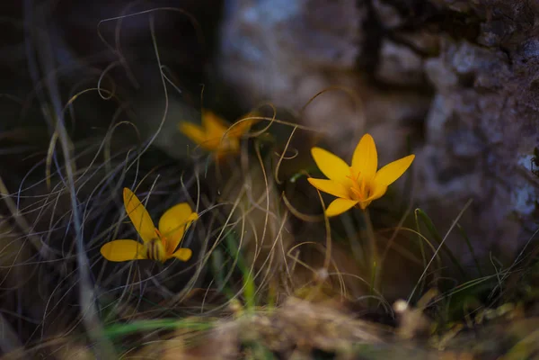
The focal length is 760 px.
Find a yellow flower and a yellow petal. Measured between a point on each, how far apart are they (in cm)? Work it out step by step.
Yellow flower: at (356, 175), depth ~ 35.3 cm
Yellow petal: at (138, 216), depth ~ 35.6 cm
Offset across the image ~ 10.3 cm
Depth offset = 35.6 - 35.3 = 0.3 cm
Straight-line distance = sqrt(offset across the image**2 + depth offset**2) = sqrt(10.3**2 + 0.3**2) = 10.3 cm
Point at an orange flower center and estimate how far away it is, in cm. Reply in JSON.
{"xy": [358, 186], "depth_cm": 35.4}
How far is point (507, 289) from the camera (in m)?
0.33
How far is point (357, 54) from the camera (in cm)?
45.1
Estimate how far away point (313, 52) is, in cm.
46.6
